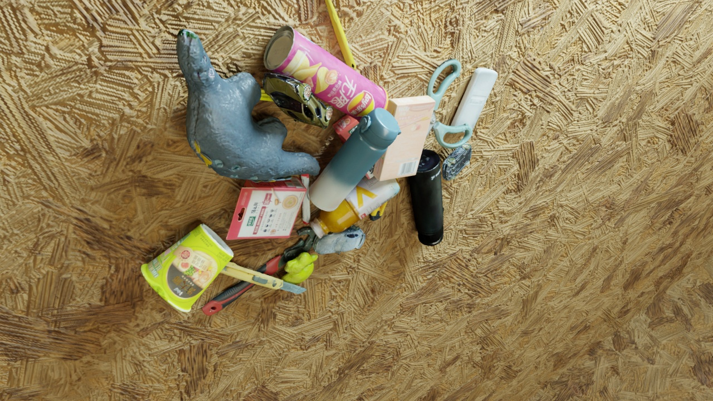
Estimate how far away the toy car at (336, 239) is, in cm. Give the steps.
Edges: (314, 251), (365, 233)
Actual size parallel to the image plane ≈ 11.2 cm
Size in pixels = sqrt((365 - 314)^2 + (251 - 233)^2) = 54 px
Focal length ≈ 510 px
Depth = focal length * actual size / size in pixels = 510 * 11.2 / 54 = 105.8 cm
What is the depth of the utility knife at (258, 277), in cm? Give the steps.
Edges: (224, 267), (302, 292)
Actual size parallel to the image plane ≈ 16.3 cm
Size in pixels = sqrt((302 - 224)^2 + (292 - 267)^2) = 82 px
Depth = focal length * actual size / size in pixels = 510 * 16.3 / 82 = 101.4 cm
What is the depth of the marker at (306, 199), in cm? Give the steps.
Edges: (305, 174), (306, 224)
Actual size parallel to the image plane ≈ 9.3 cm
Size in pixels = sqrt((306 - 305)^2 + (224 - 174)^2) = 50 px
Depth = focal length * actual size / size in pixels = 510 * 9.3 / 50 = 94.9 cm
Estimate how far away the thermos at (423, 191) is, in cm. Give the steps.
Edges: (424, 149), (429, 245)
Actual size parallel to the image plane ≈ 21.0 cm
Size in pixels = sqrt((429 - 424)^2 + (245 - 149)^2) = 96 px
Depth = focal length * actual size / size in pixels = 510 * 21.0 / 96 = 111.6 cm
